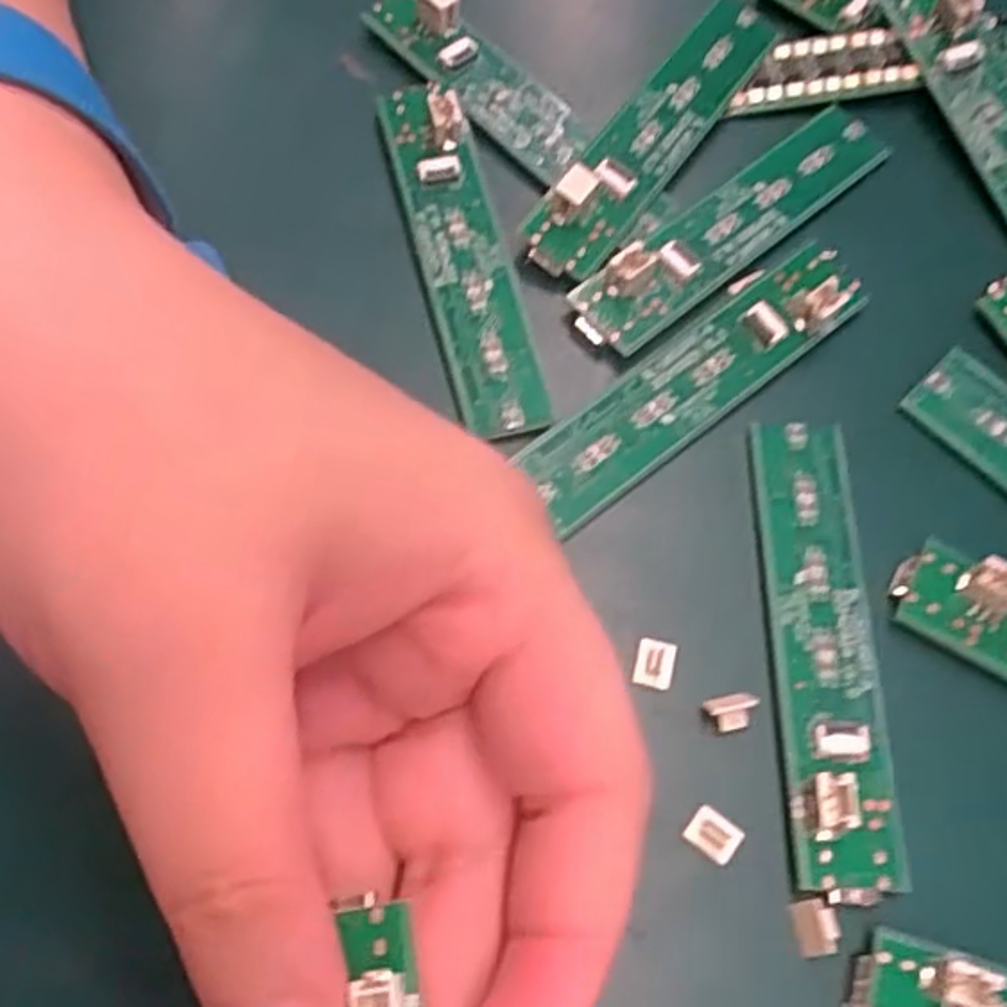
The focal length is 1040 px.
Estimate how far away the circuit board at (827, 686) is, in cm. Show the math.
Edges: (800, 421), (851, 891)
Physical size ≈ 8.0 cm
Apparent size = √((851 - 800)² + (891 - 421)²) = 473 px
Depth = focal length × physical size / apparent size = 1040 × 8.0 / 473 = 17.6 cm
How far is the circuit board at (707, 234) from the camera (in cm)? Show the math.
Edges: (582, 335), (862, 121)
Physical size ≈ 7.1 cm
Apparent size = √((862 - 582)² + (335 - 121)²) = 352 px
Depth = focal length × physical size / apparent size = 1040 × 7.1 / 352 = 21.0 cm
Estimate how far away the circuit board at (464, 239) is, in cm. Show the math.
Edges: (412, 86), (513, 438)
Physical size ≈ 7.0 cm
Apparent size = √((513 - 412)² + (438 - 86)²) = 366 px
Depth = focal length × physical size / apparent size = 1040 × 7.0 / 366 = 19.9 cm
